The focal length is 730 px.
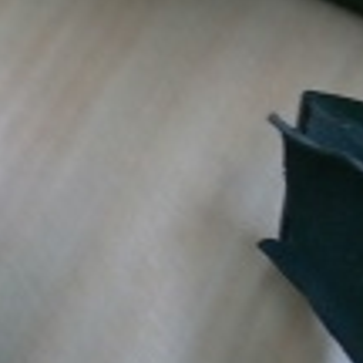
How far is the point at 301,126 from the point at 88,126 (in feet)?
0.112

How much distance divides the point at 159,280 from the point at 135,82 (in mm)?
34

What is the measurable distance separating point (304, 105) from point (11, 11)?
0.055m

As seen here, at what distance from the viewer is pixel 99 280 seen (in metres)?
0.106

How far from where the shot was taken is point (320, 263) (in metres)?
0.095

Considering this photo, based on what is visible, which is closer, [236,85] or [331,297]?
[331,297]

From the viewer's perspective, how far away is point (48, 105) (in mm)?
117

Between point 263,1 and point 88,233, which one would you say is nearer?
point 88,233

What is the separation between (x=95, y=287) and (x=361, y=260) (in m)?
0.037

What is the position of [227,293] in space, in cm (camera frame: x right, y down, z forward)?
(0.6, 1.6, 10.9)

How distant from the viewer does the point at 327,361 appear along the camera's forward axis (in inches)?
4.22

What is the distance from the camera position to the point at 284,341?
107 millimetres

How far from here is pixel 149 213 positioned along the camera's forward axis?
0.367 ft

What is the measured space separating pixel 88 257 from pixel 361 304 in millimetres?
38

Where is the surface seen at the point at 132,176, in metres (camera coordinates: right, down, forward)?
(-0.008, -0.001, 0.114)

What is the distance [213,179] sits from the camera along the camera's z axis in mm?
116

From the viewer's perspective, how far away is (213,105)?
12.2cm

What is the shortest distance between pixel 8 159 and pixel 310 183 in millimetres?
45

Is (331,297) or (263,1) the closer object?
(331,297)

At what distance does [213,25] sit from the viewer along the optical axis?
129mm

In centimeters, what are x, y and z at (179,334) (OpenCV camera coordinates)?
(-0.1, 2.1, 10.5)
